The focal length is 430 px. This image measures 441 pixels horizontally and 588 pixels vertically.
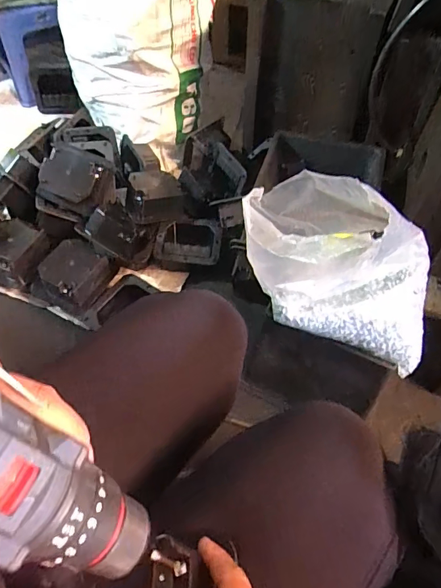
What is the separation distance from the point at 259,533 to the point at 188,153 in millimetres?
998

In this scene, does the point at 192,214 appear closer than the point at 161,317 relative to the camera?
No

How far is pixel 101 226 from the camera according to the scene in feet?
3.000

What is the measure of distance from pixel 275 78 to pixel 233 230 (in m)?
0.385

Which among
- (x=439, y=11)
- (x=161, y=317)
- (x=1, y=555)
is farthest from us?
(x=439, y=11)

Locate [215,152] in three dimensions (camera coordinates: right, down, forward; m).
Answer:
(-0.012, -0.361, 1.099)

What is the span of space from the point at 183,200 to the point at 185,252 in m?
0.118

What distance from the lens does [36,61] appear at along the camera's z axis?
1.335m

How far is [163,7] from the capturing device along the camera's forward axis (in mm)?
969

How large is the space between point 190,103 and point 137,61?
0.572 feet

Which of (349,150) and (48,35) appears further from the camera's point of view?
(48,35)

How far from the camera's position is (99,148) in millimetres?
964

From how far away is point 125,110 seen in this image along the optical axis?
1130 millimetres

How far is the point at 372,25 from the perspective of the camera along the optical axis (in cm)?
88.1

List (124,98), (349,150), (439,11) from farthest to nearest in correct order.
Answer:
(124,98) → (349,150) → (439,11)

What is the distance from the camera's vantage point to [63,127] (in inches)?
45.20

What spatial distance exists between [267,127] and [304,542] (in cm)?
101.5

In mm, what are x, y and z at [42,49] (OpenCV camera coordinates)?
(-543, -744, 1302)

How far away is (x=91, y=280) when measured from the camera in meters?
0.859

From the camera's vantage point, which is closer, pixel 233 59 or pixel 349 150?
pixel 349 150

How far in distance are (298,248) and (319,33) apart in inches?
26.36

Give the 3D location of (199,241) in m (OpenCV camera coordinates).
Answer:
(-0.048, -0.119, 0.982)

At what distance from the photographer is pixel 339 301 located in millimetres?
579
